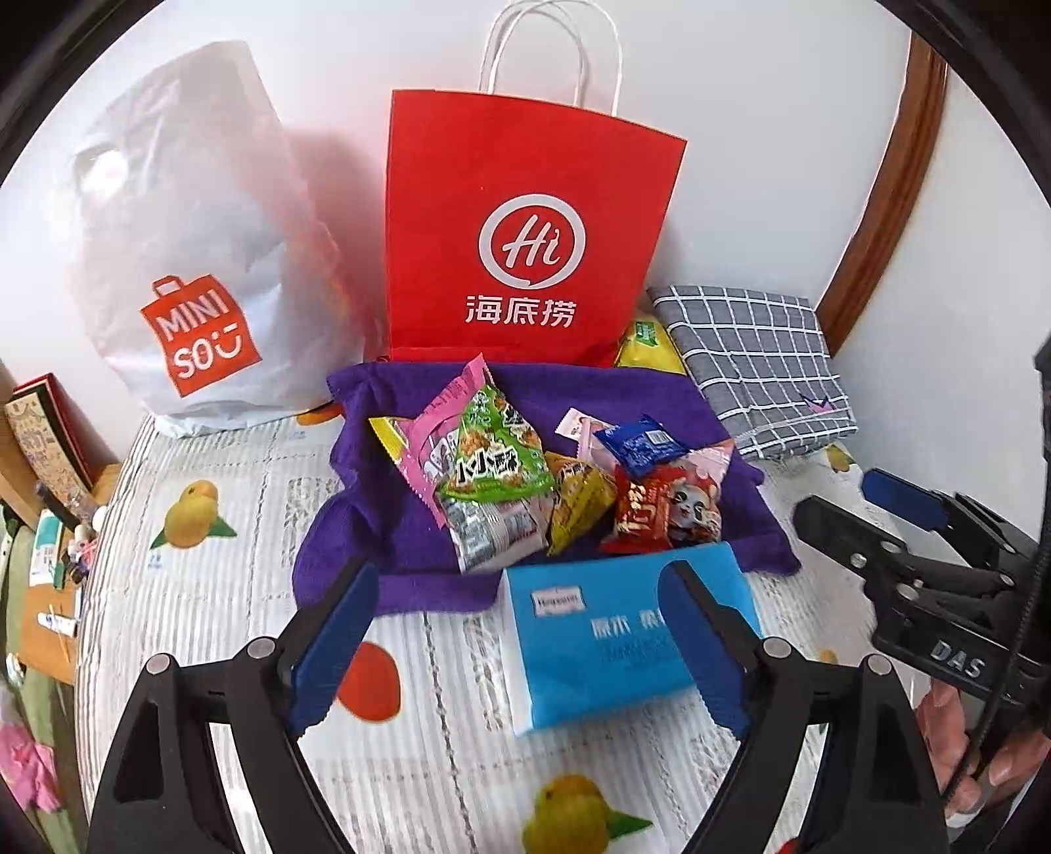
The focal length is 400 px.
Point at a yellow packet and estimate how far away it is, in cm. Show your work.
Location: (575, 500)
Edge pixels: (554, 504), (613, 505)
Span in the image = √((613 - 554)² + (505 - 504)²) = 59 px
True span ≈ 4.2 cm
Depth = focal length · true span / span in the image = 400 · 4.2 / 59 = 28.5 cm
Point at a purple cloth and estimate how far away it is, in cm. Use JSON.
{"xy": [408, 526], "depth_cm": 27.5}
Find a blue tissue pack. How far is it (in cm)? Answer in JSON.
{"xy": [611, 651], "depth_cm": 18.3}
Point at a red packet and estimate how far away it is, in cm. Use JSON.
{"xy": [648, 516], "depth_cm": 27.5}
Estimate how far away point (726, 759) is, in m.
0.187
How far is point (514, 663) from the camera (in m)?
0.194
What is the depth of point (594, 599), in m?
0.202
